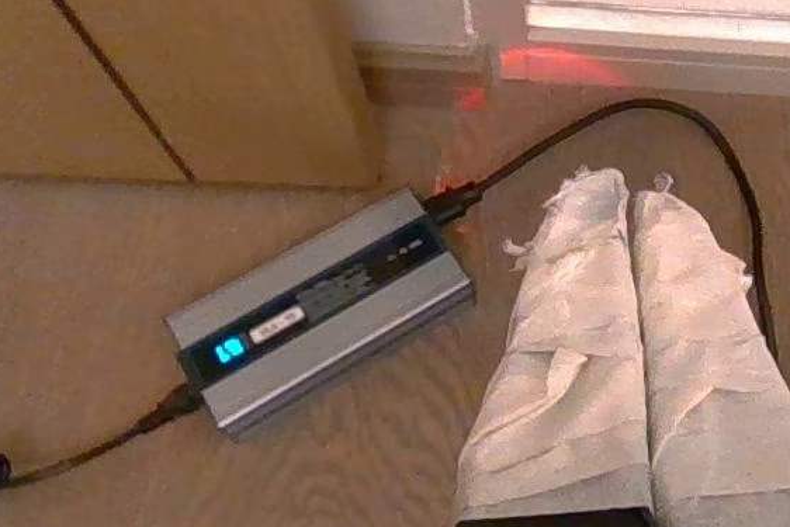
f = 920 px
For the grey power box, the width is 105 mm.
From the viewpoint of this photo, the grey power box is 714 mm away.
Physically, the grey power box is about 216 mm in length.
